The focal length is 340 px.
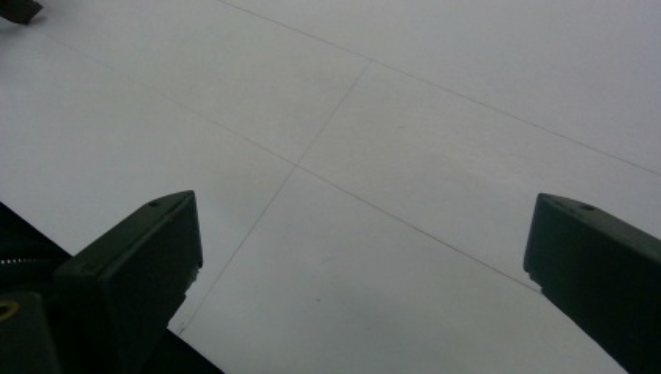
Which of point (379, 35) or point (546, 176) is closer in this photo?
point (546, 176)

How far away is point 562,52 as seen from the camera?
223mm

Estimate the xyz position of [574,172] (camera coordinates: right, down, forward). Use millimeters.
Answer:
(138, -8, 190)

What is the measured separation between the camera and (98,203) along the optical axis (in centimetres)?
20.1

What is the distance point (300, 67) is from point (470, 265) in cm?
16.4

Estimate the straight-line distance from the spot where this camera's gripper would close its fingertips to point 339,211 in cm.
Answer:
7.8

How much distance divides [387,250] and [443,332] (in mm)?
47

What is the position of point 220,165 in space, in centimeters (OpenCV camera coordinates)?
(-6.6, -1.2, 20.6)

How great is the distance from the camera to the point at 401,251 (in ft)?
0.59

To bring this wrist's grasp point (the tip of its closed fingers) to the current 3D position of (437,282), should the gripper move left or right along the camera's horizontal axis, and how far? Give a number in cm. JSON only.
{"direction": "right", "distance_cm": 4.5}

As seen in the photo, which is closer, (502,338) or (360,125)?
(502,338)

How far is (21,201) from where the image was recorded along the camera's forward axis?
20.4 cm

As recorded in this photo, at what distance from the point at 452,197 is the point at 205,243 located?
140mm

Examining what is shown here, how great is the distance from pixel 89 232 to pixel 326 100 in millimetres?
161

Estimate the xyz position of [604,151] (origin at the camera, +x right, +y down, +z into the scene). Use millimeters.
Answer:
(158, -20, 193)

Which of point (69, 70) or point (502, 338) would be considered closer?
point (502, 338)

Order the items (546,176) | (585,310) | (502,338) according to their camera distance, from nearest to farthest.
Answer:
(585,310) < (502,338) < (546,176)

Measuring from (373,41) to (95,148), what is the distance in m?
0.20

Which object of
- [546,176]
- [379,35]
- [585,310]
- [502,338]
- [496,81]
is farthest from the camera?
[379,35]

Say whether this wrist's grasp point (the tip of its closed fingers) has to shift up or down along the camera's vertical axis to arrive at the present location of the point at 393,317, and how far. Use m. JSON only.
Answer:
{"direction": "down", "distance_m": 0.058}

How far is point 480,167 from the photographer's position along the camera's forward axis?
19.5 centimetres

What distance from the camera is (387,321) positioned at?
0.17 m

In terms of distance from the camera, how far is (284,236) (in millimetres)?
186

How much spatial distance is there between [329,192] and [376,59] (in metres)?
0.10

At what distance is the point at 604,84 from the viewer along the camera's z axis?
21.1 cm

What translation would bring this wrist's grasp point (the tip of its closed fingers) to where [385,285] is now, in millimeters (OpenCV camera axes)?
(20, 44, 60)

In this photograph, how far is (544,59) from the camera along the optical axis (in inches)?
8.72
